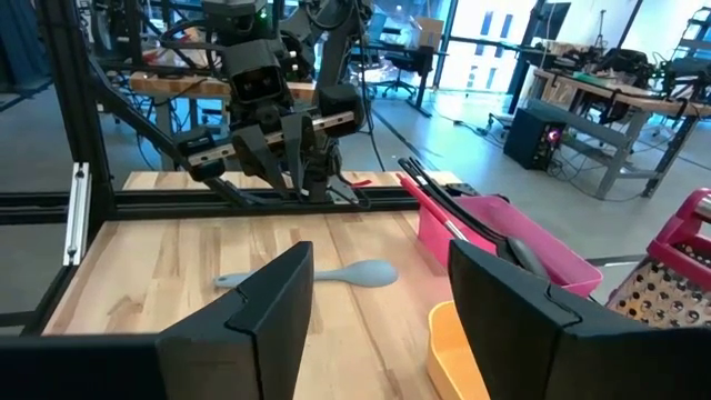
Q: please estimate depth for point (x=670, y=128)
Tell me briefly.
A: About 12.3 ft.
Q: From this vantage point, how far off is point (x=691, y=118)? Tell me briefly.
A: I'd estimate 9.6 ft.
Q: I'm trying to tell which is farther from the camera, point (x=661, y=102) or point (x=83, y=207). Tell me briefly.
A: I think point (x=661, y=102).
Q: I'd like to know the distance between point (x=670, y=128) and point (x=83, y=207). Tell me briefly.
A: They're about 16.3 ft apart.
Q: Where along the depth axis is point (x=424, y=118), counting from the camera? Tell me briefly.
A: It's about 14.8 ft away.
